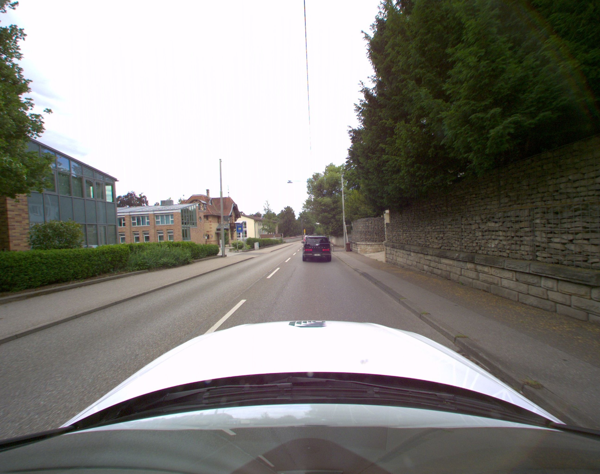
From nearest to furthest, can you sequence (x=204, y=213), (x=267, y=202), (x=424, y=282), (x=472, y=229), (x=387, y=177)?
(x=472, y=229)
(x=424, y=282)
(x=387, y=177)
(x=204, y=213)
(x=267, y=202)

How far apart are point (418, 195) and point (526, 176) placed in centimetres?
235

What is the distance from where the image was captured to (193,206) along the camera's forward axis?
36.6 m

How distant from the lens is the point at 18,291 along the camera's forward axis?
6.78 meters

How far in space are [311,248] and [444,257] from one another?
26.1 feet

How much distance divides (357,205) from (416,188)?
16188 millimetres

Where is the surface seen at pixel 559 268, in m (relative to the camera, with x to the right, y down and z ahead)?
(4.11, 0.52, 3.61)

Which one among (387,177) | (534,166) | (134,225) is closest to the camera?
(534,166)

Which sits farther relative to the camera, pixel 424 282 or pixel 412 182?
pixel 424 282

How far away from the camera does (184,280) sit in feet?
30.7

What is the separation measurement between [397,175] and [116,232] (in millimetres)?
18839

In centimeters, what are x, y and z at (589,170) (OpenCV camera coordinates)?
(447, -100, 352)

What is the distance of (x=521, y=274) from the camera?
14.2 ft

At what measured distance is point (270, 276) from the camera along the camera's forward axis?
8840mm

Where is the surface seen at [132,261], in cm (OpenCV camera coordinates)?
(-855, 128, 1121)

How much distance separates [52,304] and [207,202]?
42.1m

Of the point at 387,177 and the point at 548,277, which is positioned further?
the point at 387,177

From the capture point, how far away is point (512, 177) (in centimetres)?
486

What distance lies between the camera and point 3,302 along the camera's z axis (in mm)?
6030

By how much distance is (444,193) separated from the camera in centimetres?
730

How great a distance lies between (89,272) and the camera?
889 cm

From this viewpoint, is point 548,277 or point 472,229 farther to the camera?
point 472,229

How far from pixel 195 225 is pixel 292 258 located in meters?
26.3
